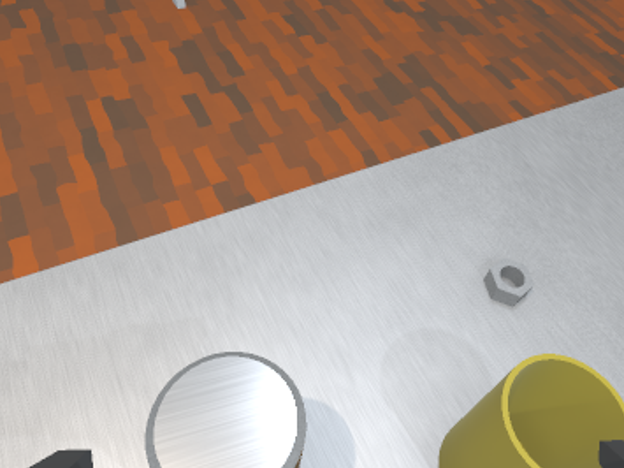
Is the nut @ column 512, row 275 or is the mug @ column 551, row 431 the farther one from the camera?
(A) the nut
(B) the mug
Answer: A
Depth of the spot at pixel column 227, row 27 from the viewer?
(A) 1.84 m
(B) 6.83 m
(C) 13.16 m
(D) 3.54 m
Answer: A
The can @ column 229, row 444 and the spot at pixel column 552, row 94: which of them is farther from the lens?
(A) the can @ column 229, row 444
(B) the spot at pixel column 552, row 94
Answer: B
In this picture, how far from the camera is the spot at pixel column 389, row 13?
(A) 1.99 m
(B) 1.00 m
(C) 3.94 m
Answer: A
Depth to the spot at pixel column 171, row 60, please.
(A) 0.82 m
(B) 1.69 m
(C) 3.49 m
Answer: B
